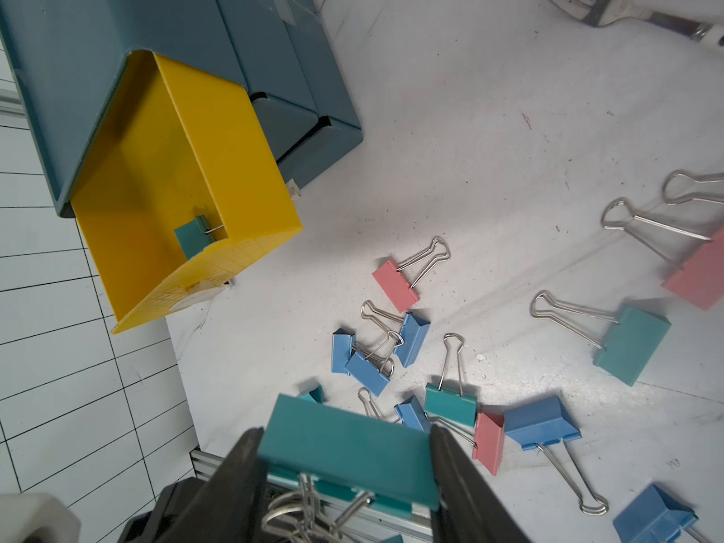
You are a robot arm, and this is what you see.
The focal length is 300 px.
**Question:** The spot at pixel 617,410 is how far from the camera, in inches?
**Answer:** Around 9.9 in.

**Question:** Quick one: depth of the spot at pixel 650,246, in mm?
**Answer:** 227 mm, roughly.

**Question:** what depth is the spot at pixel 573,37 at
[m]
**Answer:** I'd say 0.230 m.

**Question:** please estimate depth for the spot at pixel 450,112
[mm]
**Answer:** Approximately 281 mm.

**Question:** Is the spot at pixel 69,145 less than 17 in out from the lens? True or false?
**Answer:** true

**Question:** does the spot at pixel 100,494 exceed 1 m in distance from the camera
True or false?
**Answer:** false

